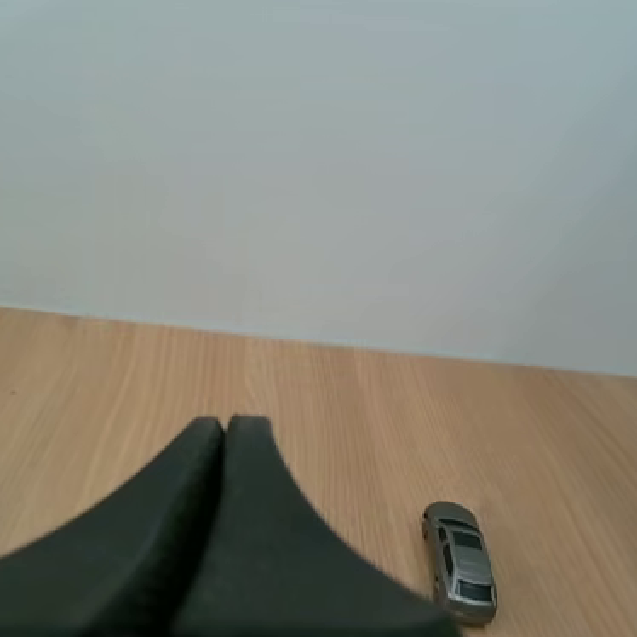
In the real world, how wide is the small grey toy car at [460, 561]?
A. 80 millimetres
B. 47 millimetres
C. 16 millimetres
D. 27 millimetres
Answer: D
